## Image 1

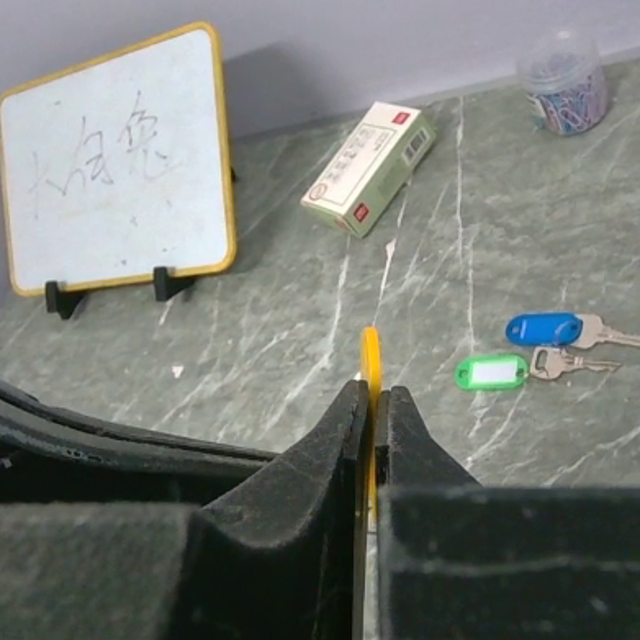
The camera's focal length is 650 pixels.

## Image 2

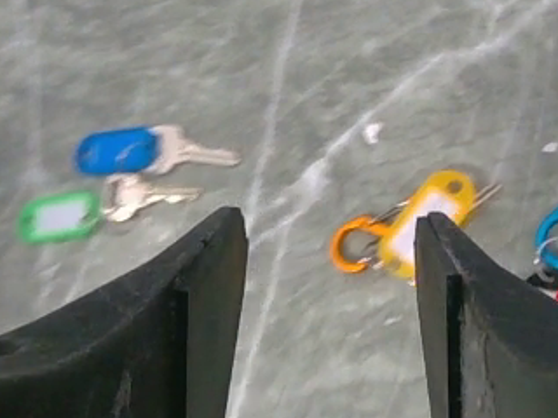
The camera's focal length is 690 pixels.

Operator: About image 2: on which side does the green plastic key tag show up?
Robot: Left.
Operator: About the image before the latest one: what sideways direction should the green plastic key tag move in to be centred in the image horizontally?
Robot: Left.
